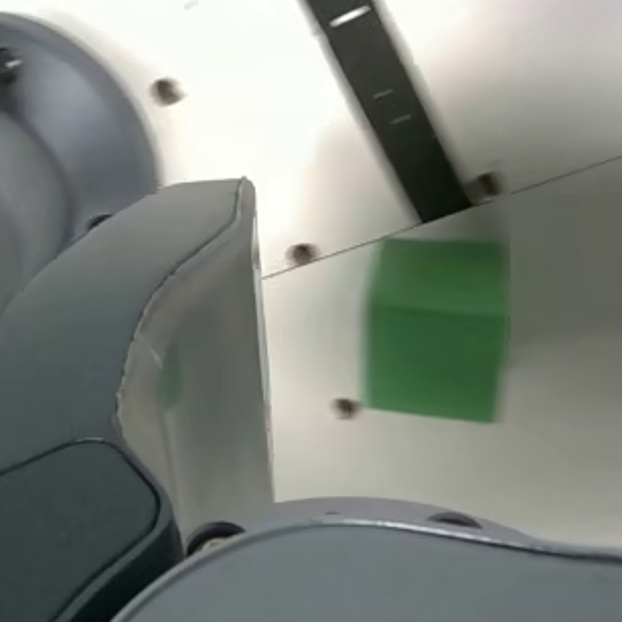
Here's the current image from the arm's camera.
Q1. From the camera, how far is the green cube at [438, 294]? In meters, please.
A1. From where the picture was taken, the green cube at [438, 294] is about 0.227 meters away.

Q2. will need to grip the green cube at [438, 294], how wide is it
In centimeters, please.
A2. The green cube at [438, 294] measures 3.9 centimeters across.

